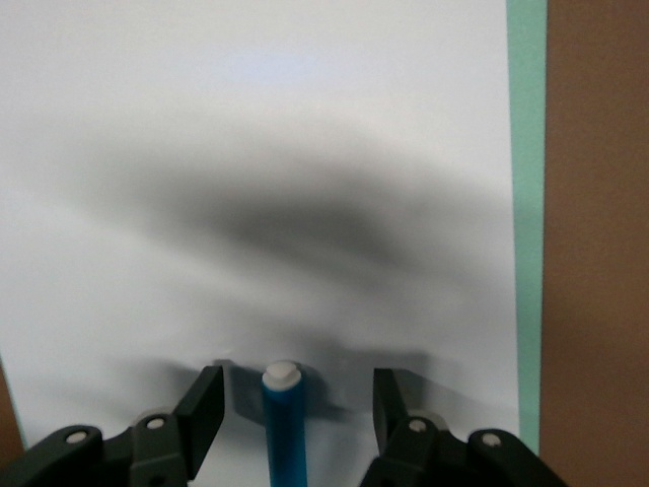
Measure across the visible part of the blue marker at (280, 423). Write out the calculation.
True size ≈ 1.6 cm
Endpoints: (265, 424), (304, 423)
Size in the image = √((304 − 265)² + (424 − 423)²) = 39 px
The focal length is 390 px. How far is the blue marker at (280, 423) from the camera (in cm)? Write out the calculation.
Depth = focal length × true size / size in the image = 390 × 1.6 / 39 = 16.0 cm
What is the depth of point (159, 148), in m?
0.145
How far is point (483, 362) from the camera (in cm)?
15.8
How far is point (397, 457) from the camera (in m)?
0.096
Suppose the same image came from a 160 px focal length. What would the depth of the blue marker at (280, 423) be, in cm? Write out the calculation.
Depth = focal length × true size / size in the image = 160 × 1.6 / 39 = 6.6 cm
